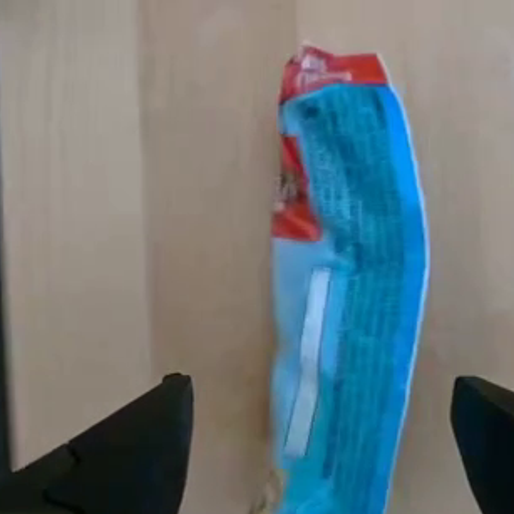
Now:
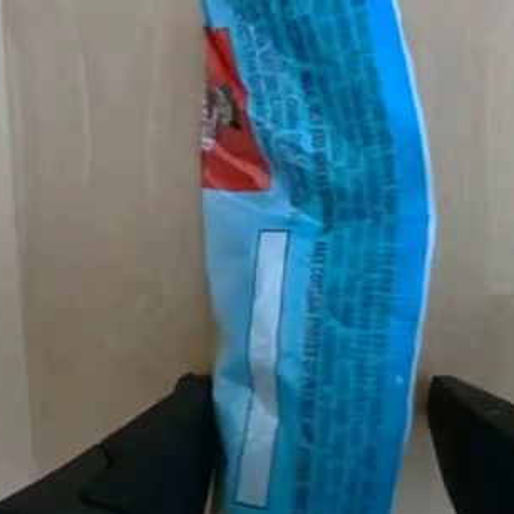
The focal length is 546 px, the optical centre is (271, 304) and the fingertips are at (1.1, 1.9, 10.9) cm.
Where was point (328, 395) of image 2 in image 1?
[352, 383]
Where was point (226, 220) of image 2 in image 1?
[289, 259]
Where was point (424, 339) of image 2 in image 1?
[419, 348]
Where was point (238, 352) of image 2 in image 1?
[293, 351]
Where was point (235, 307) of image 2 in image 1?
[292, 320]
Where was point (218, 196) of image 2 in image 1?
[284, 243]
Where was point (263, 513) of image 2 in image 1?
[303, 461]
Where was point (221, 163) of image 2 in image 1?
[287, 221]
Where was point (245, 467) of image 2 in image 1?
[292, 430]
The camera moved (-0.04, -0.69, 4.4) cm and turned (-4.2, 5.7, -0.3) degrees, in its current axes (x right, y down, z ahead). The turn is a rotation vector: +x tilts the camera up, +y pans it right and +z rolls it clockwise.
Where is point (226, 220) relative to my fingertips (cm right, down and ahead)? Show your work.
In image 1: (289, 259)
Lens distortion: small
Without the rotation = (289, 259) rotated by (4.2, -5.7, 0.3) degrees = (235, 218)
Shift in x = 235 - 226 = 9 px, too small to triangulate
Depth ≈ 9.0 cm
Right of the camera = (x - centre x) · depth / focal length = (226 - 271) · 9.0 / 546 = -0.7 cm
Down from the camera = (y - centre y) · depth / focal length = (220 - 304) · 9.0 / 546 = -1.4 cm
Offset = (right, down, depth) - fingertips = (-0.7, -1.4, 9.0) - (1.1, 1.9, 10.9) = (-1.8, -3.3, -1.9) cm
Would closing now pinch that exact spot? no
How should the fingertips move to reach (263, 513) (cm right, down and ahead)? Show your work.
In image 1: (303, 461)
Lens distortion: small
Without the rotation = (303, 461) rotated by (4.2, -5.7, 0.3) degrees = (248, 418)
Shift in y = 418 - 513 = -95 px
Pixels from centre = 418 - 304 = 114 px
Depth = (focal length · move down - pixels from centre · move ahead) / shift = (546 · (-0.69) - 114 · 4.4) / (-95) = (-376.74 - 501.6) / (-95) = -878.34 / (-95) = 9.2 cm
Right of the camera = (x - centre x) · depth / focal length = (263 - 271) · 9.2 / 546 = -0.1 cm
Down from the camera = (y - centre y) · depth / focal length = (513 - 304) · 9.2 / 546 = 3.5 cm
Offset = (right, down, depth) - fingertips = (-0.1, 3.5, 9.2) - (1.1, 1.9, 10.9) = (-1.2, 1.6, -1.7) cm
Would closing now pinch that exact spot? maybe
